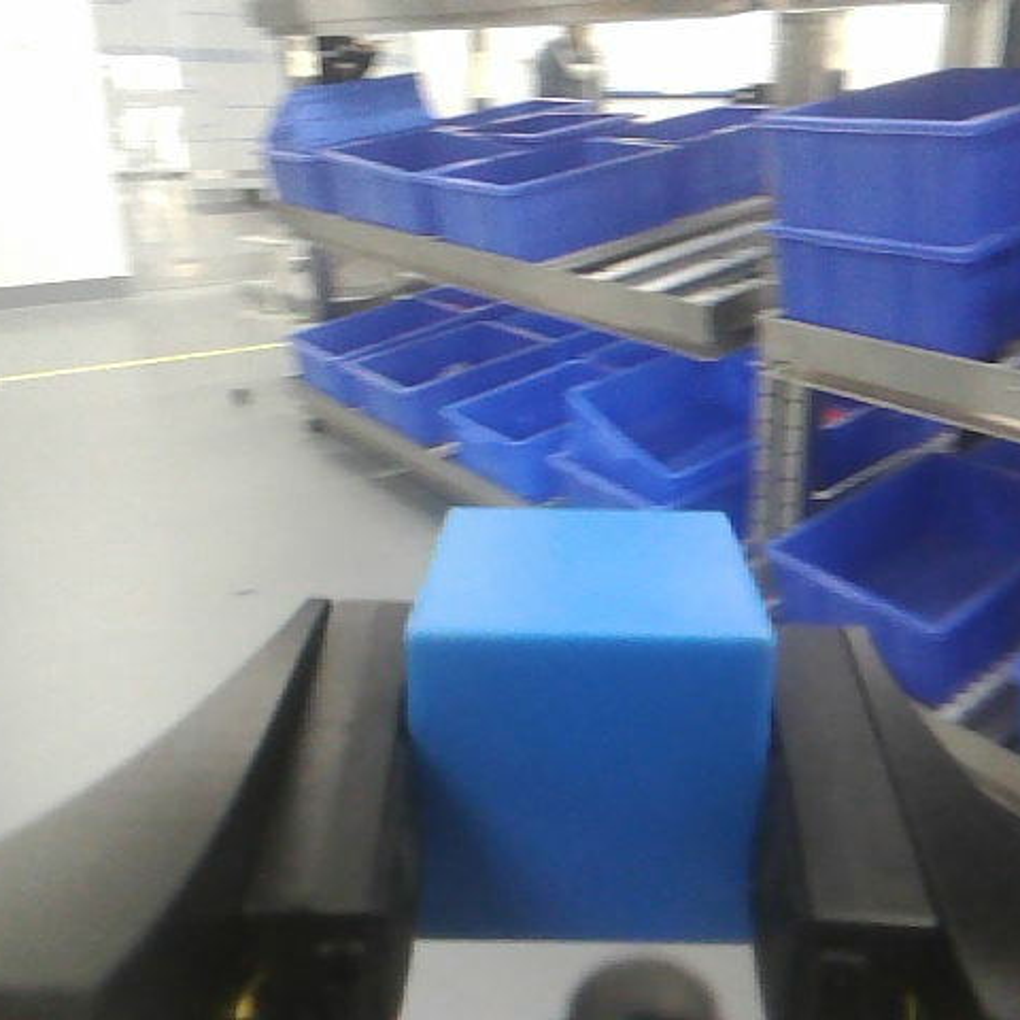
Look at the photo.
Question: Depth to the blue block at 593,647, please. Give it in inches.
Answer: ~3.6 in

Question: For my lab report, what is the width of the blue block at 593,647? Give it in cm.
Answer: ~3.2 cm

